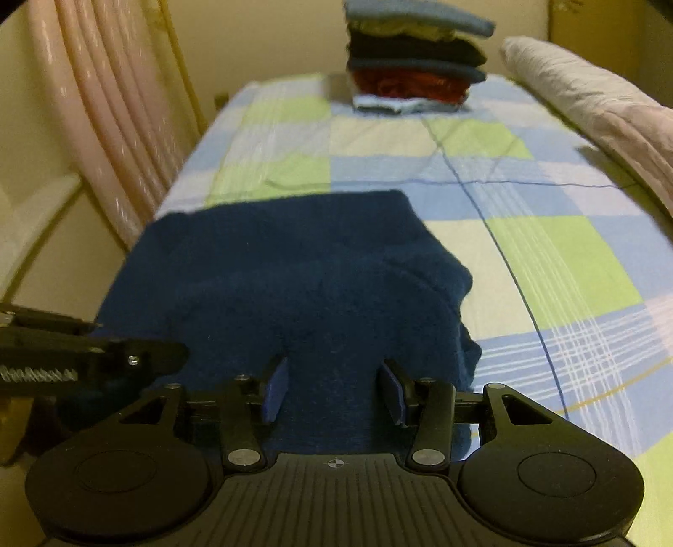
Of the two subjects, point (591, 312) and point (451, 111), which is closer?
point (591, 312)

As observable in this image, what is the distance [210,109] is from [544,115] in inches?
55.39

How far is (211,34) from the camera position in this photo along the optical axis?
972mm

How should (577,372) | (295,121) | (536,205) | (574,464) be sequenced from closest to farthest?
1. (574,464)
2. (577,372)
3. (536,205)
4. (295,121)

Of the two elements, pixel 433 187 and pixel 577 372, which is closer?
pixel 577 372

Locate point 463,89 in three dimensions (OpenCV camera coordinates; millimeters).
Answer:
(249, -389, 480)

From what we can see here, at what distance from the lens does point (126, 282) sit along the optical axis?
217 millimetres

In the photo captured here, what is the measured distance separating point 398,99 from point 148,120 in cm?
95.6

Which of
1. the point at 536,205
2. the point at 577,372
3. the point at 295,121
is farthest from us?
the point at 295,121

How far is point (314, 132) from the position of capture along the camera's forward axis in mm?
454

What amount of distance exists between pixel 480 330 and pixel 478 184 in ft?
0.72

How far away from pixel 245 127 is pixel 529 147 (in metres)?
0.51

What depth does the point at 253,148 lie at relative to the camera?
434mm

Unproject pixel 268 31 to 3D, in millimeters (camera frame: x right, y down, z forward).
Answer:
(-305, -1181, 1042)

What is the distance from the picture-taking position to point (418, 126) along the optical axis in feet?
1.54

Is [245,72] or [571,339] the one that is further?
[245,72]

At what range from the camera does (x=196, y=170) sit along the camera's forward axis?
0.42 meters

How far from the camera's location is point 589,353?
0.21 metres

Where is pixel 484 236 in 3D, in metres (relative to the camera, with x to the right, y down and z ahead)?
(0.157, -0.056, 0.300)

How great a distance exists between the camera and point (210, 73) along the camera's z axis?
112.0cm

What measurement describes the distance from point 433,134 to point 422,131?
1.8 cm

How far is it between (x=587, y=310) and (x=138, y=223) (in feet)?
4.03

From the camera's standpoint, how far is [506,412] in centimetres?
7.0
